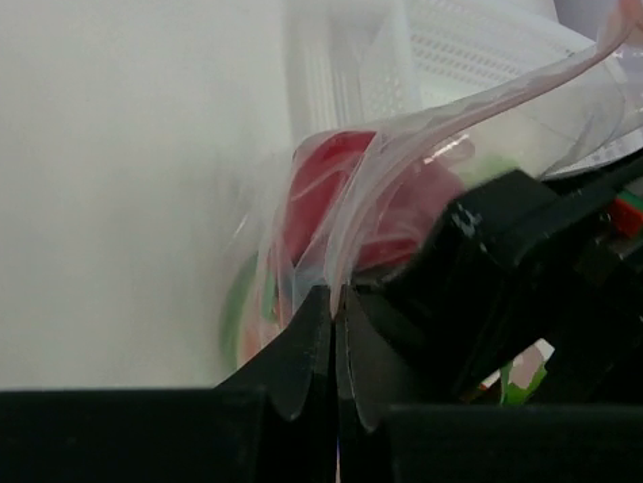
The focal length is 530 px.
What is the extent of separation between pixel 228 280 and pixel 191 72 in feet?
0.54

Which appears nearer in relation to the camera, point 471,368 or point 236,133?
point 471,368

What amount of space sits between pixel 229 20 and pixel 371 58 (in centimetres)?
13.0

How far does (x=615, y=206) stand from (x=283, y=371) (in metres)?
0.07

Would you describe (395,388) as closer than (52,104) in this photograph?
Yes

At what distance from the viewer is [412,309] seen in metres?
0.12

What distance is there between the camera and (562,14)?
79.2 cm

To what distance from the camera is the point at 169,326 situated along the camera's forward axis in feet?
1.15

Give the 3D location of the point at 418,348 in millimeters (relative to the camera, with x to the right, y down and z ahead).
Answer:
(22, 24, 118)

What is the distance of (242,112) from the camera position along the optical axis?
1.390 feet

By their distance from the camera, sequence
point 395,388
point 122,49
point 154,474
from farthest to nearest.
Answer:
1. point 122,49
2. point 395,388
3. point 154,474

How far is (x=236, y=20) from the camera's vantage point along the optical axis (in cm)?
44.4

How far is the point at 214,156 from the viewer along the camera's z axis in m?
0.40

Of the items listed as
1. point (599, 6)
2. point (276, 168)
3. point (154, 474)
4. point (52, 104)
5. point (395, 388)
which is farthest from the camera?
point (599, 6)

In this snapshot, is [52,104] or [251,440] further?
[52,104]

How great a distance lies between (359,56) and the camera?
0.51 m

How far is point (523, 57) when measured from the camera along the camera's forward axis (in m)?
0.56

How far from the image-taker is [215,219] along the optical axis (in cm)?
38.7

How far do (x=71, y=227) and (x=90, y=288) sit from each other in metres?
0.04

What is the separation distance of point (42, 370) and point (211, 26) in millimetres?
287

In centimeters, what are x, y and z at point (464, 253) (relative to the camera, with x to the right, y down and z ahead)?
(2.6, 0.2, 9.7)

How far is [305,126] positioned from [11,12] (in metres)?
0.23

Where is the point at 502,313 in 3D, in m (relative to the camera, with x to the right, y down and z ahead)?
(0.035, 0.014, 0.102)
